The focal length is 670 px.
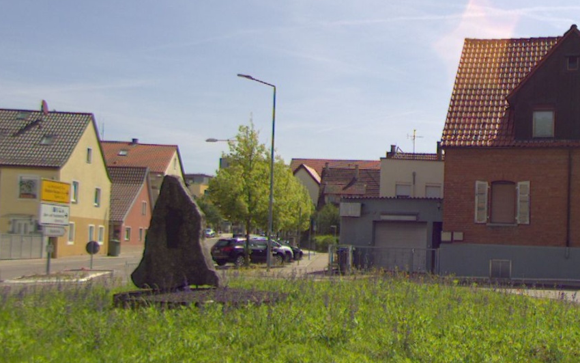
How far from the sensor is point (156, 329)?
7.11 metres

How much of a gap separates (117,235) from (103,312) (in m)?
50.0

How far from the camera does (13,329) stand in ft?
22.5

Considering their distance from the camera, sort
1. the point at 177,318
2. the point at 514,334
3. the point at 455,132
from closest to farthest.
the point at 514,334 < the point at 177,318 < the point at 455,132

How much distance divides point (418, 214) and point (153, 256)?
19.4 m

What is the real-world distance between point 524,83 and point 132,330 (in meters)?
20.2

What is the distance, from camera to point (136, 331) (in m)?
6.82

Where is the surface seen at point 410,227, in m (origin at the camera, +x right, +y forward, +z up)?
(5.10, 27.94, -1.84)

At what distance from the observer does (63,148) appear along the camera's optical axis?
45920 millimetres

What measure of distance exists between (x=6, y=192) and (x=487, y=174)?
31.7m

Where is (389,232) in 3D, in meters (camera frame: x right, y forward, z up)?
(4.25, 28.34, -2.09)

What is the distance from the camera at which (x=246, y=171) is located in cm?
3621

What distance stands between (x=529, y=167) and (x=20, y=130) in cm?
3495

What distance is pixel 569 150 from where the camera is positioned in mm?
22876

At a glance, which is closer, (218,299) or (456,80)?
(218,299)

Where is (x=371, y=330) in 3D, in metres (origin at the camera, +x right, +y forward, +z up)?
(0.85, 6.88, -1.48)

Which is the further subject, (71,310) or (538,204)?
(538,204)

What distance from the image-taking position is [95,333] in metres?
6.75

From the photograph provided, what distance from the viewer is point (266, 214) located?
30712mm

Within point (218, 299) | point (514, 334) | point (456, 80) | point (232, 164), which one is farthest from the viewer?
point (232, 164)

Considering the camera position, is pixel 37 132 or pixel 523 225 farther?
pixel 37 132

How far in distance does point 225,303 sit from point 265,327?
1.84 ft

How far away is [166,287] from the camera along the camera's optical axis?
9.12m
